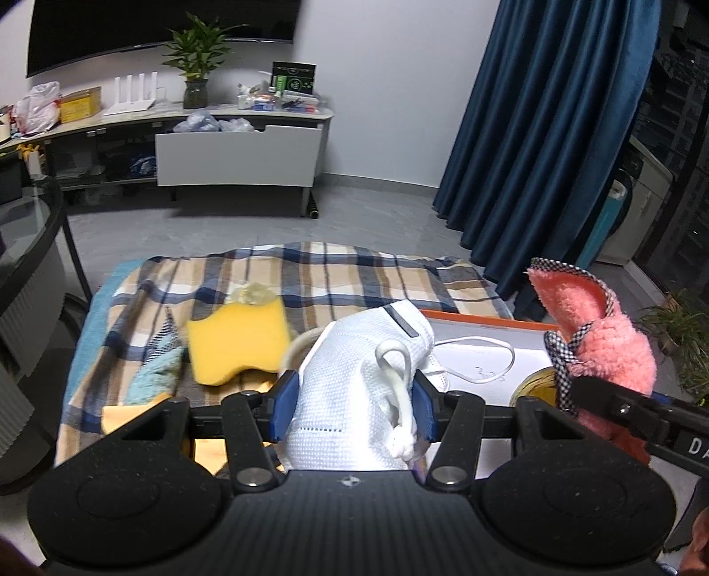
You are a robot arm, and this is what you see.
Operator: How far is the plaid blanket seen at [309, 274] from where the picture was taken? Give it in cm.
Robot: 43.4cm.
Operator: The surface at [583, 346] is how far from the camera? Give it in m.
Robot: 0.135m.
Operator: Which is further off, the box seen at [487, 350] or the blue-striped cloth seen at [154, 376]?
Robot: The box.
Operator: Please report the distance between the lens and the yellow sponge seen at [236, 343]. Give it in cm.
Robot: 27.2cm.
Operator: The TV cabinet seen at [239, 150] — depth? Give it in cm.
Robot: 94.7cm.
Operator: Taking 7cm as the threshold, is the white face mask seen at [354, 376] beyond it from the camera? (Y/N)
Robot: Y.
